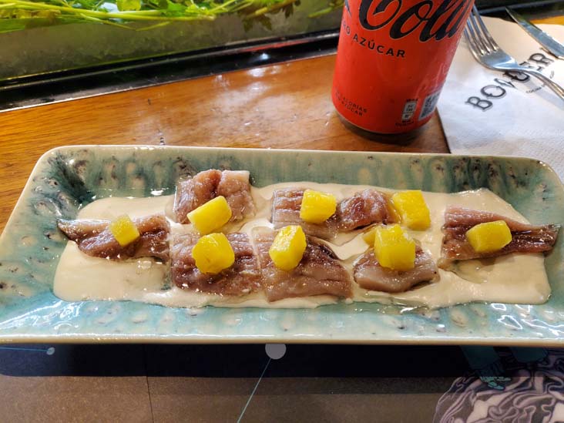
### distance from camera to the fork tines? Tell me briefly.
That's 373 mm.

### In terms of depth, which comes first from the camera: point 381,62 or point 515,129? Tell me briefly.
Point 381,62 is closer to the camera.

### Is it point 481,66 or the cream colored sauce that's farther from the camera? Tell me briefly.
Looks like point 481,66.

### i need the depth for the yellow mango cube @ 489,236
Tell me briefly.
Maybe 248 mm.

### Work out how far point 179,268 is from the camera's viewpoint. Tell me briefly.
I'd estimate 243 mm.

